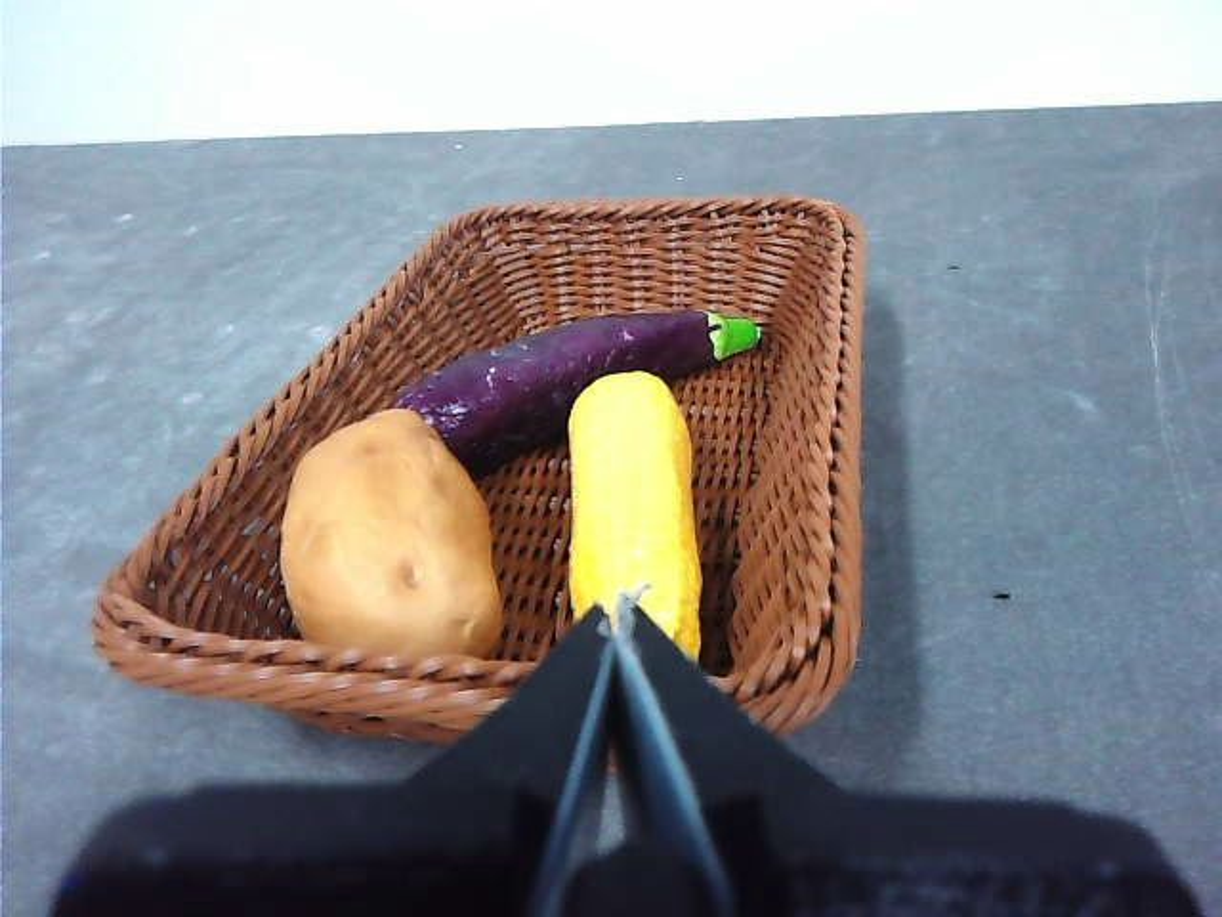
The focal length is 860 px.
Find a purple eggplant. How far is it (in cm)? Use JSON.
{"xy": [499, 402], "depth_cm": 30.5}
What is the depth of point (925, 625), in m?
0.27
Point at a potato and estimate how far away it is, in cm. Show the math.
Location: (388, 533)
Opposite edges: (284, 536), (490, 530)
Span in pixels = sqrt((490 - 284)^2 + (536 - 530)^2) = 206 px
Physical span ≈ 5.5 cm
Distance from the camera = focal length * physical span / span in pixels = 860 * 5.5 / 206 = 23.0 cm
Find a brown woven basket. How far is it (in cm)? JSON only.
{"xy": [778, 277], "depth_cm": 38.3}
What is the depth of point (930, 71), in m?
0.65
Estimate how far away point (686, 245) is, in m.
0.39
